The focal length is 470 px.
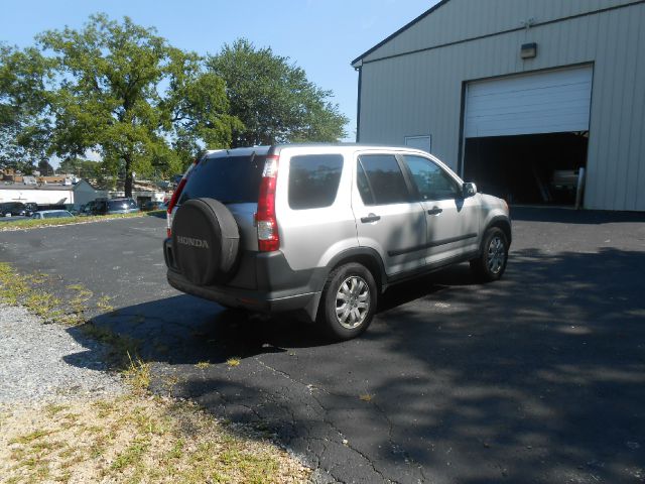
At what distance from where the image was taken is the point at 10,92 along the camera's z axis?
36062mm

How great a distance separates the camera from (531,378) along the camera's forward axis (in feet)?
11.5

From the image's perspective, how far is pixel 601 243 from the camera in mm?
9109

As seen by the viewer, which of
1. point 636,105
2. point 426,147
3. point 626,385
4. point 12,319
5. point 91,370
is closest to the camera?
point 626,385

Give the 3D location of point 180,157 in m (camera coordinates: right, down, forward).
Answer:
(-11.09, -6.59, 36.69)

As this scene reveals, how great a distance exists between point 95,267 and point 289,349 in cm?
566

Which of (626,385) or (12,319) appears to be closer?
(626,385)

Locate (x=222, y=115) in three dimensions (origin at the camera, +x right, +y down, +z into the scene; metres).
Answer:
(-7.98, -10.06, 37.28)

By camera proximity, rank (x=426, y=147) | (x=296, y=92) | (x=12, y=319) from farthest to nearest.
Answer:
(x=296, y=92)
(x=426, y=147)
(x=12, y=319)

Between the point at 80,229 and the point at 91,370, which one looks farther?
the point at 80,229

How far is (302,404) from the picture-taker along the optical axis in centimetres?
327

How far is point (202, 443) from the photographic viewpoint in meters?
2.84

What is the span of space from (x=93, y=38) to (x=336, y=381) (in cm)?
4048

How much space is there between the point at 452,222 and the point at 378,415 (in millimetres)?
3063

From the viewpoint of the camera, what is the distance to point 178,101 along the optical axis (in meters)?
35.9

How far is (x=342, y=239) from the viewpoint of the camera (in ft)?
14.0

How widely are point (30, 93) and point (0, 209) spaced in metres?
18.9

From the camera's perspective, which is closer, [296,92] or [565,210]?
[565,210]

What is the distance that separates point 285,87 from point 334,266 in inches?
1611

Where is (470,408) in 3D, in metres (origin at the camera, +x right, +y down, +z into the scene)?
(0.98, 1.11, 3.11)

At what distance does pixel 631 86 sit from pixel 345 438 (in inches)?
568

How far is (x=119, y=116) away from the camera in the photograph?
1364 inches

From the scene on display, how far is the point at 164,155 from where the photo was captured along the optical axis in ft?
113
